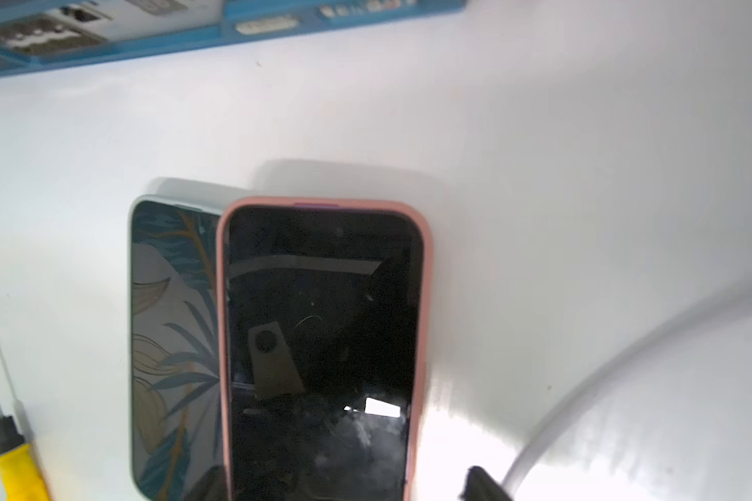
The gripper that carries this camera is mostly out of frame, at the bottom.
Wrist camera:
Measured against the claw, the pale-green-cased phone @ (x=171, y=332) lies left.
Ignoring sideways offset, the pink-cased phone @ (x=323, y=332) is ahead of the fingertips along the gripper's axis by 3.7 cm.
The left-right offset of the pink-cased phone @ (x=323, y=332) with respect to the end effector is 0.8 cm left.
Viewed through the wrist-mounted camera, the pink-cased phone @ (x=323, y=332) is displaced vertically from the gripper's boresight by 2.3 cm up.
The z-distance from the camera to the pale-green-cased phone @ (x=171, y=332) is 15.6 cm.
